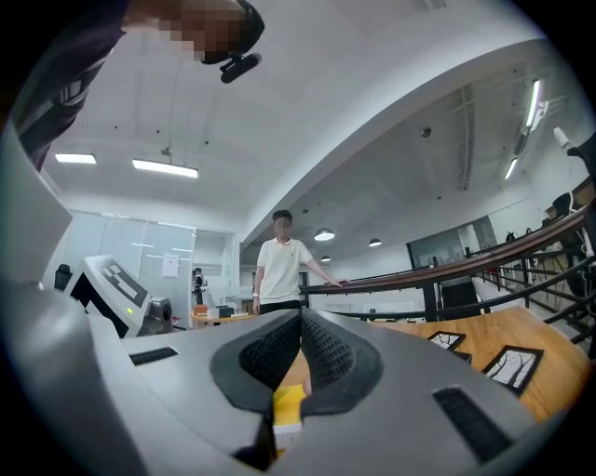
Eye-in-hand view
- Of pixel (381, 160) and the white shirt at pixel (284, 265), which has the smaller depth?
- the white shirt at pixel (284, 265)
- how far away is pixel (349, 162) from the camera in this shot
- 3.01 metres
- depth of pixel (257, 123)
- 2.19 metres
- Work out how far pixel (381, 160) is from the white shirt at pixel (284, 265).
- 3.50 metres
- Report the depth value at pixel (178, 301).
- 2.34 metres
